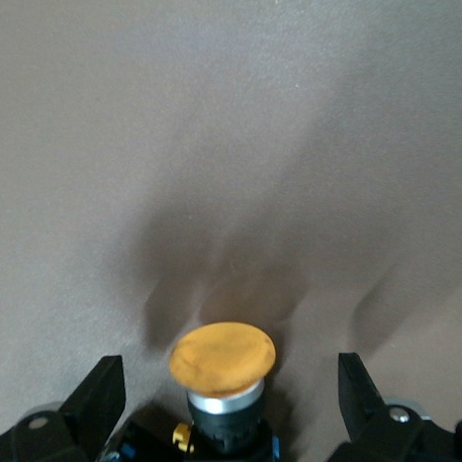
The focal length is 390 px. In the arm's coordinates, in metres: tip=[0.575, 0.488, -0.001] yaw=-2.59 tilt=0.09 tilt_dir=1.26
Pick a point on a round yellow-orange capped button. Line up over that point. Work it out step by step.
Round yellow-orange capped button: at (222, 361)
Going straight down, the gripper lands at: (231, 363)
Error right in the image ≈ 0.001 m
Error up in the image ≈ 0.016 m
Image right, in the arm's axes = (cos(yaw), sin(yaw)) = (cos(-2.59), sin(-2.59)) = (-0.852, -0.524)
Image up, in the arm's axes = (-sin(yaw), cos(yaw)) = (0.524, -0.852)
Move = error right × image right + error up × image up = 0.001 × (-0.852, -0.524) + 0.016 × (0.524, -0.852) = (0.008, -0.014) m
Goal = tip + move = (0.575, 0.488) + (0.008, -0.014) = (0.583, 0.474) m
Distance to move = √(0.008² + (-0.014)²) = 0.016 m
Lined up to begin with (within 0.02 m)? 0.016 < 0.02, so yes
